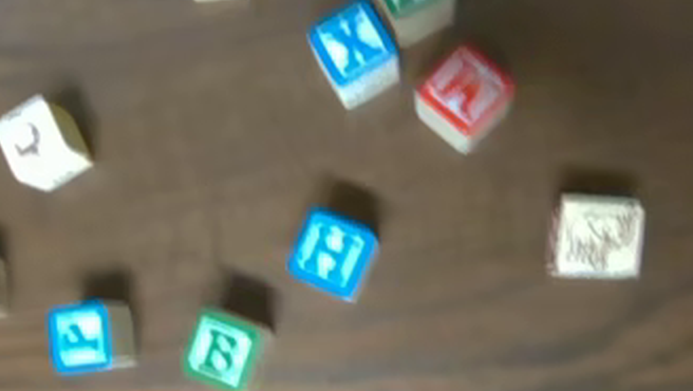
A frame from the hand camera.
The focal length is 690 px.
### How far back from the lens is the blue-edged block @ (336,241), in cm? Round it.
That's 30 cm.

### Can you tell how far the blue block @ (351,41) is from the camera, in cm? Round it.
30 cm or so.

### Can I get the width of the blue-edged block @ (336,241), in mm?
My estimate is 33 mm.

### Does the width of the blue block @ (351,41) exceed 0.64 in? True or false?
True.

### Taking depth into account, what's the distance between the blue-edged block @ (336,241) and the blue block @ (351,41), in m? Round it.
Roughly 0.09 m in a straight line.

